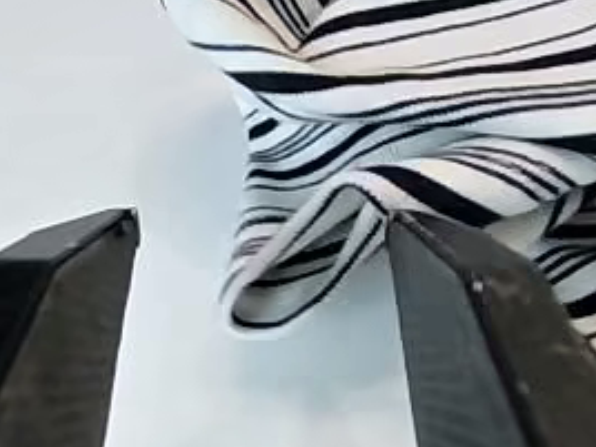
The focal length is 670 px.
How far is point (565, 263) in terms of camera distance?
0.421 feet

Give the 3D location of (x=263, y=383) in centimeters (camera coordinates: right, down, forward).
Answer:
(-0.6, 2.9, 12.3)

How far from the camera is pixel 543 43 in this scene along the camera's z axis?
12.6cm

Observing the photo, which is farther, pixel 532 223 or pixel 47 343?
pixel 532 223

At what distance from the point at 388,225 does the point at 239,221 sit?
43 millimetres

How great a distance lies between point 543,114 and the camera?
0.117m

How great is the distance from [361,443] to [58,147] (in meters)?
0.104

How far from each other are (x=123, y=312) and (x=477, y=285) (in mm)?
50

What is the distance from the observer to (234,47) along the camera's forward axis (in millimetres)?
134

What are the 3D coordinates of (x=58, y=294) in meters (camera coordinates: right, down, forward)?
(-0.025, 0.007, 0.071)

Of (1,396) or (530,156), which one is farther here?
(530,156)

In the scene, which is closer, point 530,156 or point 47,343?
point 47,343

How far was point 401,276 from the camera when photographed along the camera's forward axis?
0.317 ft

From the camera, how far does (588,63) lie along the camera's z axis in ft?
0.393

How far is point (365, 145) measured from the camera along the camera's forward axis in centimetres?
13.1

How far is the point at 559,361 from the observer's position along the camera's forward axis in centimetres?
6.3

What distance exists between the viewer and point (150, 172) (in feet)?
0.525

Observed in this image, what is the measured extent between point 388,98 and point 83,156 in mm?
80

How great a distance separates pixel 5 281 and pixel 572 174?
89 millimetres

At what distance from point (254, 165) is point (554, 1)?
68mm

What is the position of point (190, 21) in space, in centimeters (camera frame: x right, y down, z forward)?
(-2.2, -4.2, 13.7)
